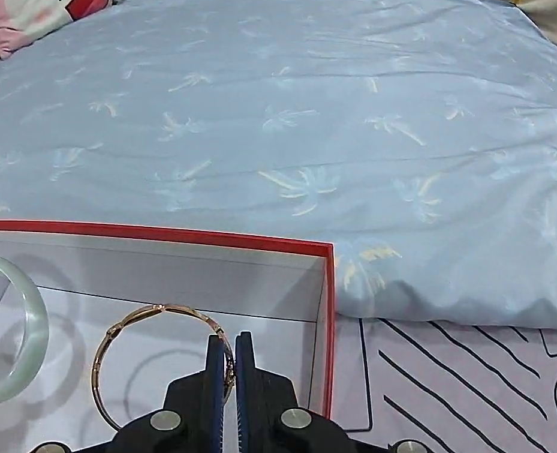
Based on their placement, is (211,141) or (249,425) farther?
(211,141)

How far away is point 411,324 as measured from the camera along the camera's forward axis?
0.664 ft

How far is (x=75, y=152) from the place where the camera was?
27.1 cm

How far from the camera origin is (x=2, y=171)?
0.846 ft

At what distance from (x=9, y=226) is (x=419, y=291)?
0.779ft

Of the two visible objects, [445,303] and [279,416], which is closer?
[279,416]

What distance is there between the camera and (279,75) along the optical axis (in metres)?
0.357

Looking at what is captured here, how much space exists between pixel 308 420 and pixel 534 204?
0.255m

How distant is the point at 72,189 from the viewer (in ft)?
0.786

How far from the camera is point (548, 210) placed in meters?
0.230

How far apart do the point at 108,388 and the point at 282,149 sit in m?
0.195

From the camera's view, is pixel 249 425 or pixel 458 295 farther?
pixel 458 295

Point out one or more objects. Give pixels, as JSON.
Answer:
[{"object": "gold bracelet", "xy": [163, 363]}]

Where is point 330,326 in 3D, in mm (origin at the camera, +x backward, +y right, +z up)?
(-135, 20, -37)

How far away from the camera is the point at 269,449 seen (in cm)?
7.0

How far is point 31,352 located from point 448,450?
0.687ft

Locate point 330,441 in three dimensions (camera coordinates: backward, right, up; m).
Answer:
(-0.068, 0.012, -0.044)

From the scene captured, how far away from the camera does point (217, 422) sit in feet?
0.255
